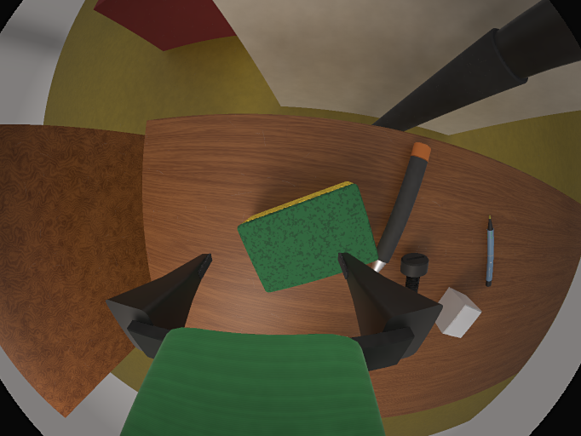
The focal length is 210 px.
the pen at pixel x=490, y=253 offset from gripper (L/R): 267 millimetres right.
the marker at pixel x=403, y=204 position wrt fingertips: 115 millimetres right, 18 millimetres up, 53 millimetres forward.
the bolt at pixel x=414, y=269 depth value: 167 millimetres.
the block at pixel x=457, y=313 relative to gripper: 200 millimetres right, 94 millimetres down, 0 millimetres forward.
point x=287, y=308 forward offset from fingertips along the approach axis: 66 millimetres.
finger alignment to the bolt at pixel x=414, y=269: 131 millimetres right, 40 millimetres down.
